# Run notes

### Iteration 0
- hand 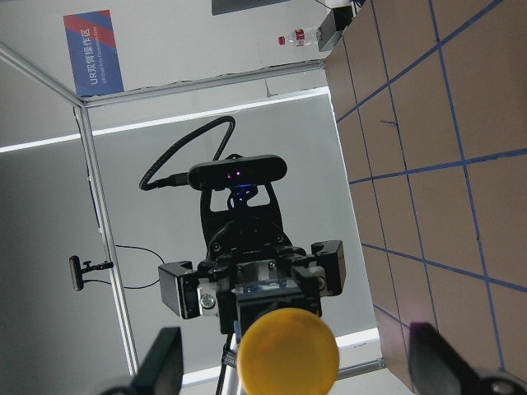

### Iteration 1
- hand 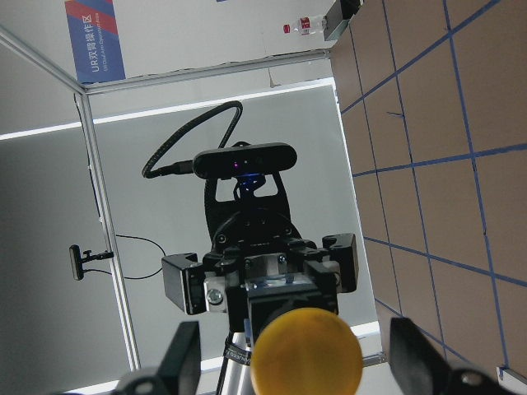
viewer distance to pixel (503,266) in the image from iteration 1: 0.7 metres
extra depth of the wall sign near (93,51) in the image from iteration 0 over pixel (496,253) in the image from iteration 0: 1.8 metres
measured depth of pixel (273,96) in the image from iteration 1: 2.6 metres
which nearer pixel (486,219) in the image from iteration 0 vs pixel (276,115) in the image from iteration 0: Pixel (486,219) in the image from iteration 0
